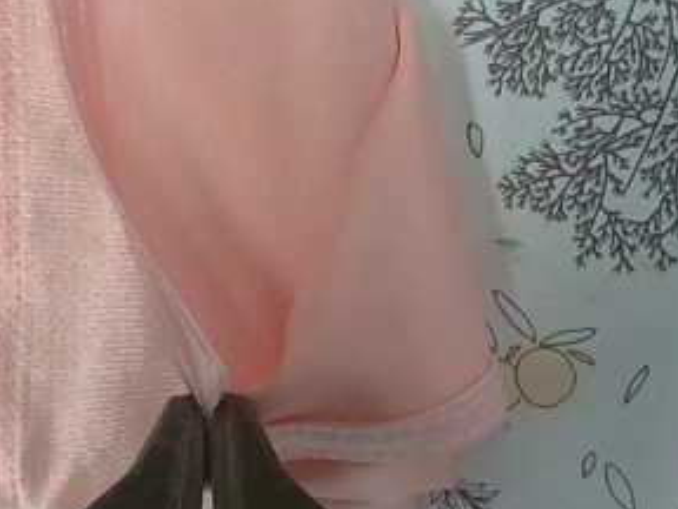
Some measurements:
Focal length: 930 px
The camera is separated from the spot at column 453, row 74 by 6.2 in.
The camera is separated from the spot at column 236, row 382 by 6.2 in.
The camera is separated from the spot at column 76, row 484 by 7.1 in.
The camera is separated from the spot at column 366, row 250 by 6.0 in.
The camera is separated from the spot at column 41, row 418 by 7.1 in.
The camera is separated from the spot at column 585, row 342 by 6.1 in.
